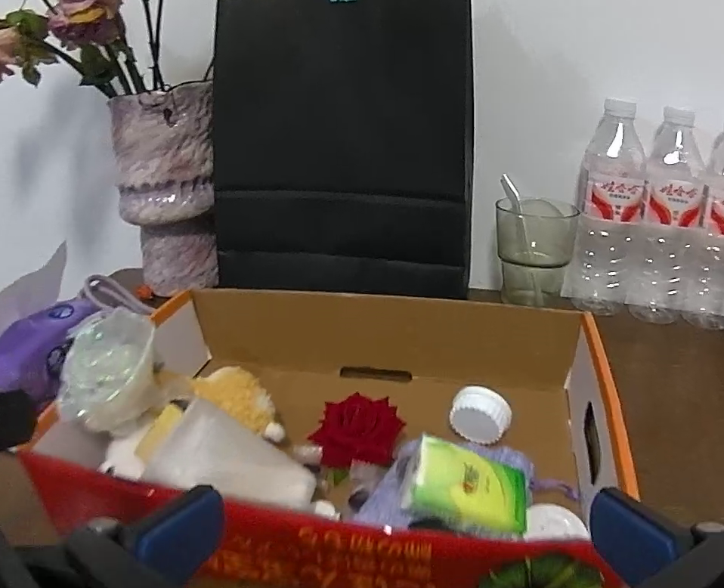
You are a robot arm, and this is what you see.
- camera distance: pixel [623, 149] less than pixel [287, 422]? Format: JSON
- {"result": false}
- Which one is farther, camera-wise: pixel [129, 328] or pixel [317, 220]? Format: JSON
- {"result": "pixel [317, 220]"}
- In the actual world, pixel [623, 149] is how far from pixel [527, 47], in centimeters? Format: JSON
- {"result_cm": 14.5}
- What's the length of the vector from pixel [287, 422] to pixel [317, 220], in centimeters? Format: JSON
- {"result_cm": 21.6}
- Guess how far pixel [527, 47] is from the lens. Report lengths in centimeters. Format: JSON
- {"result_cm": 52.7}
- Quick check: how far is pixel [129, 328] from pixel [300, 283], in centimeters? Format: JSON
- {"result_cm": 26.5}
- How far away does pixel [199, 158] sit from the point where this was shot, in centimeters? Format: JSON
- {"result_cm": 58.4}
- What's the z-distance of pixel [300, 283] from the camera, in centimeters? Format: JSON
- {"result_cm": 57.0}
